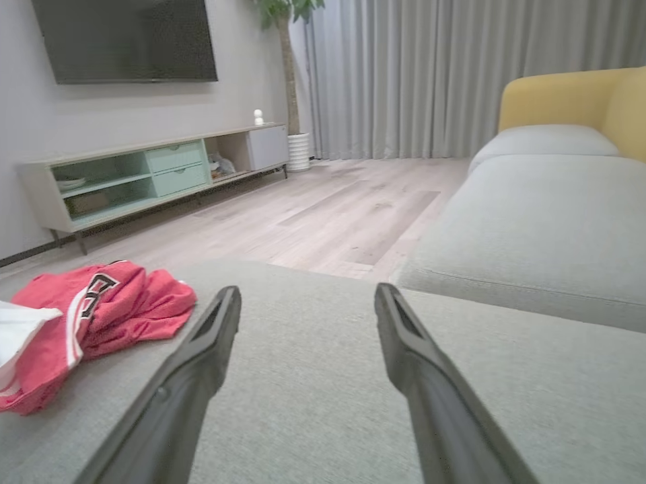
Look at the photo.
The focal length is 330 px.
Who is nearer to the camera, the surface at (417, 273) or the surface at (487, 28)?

the surface at (417, 273)

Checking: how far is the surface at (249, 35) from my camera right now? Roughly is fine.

The surface at (249, 35) sits about 3.1 m away.

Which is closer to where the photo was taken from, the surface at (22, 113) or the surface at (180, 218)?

I'd say the surface at (22, 113).

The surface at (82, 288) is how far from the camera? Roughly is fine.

Roughly 0.4 m.

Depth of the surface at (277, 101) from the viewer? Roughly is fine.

That's 3.5 m.

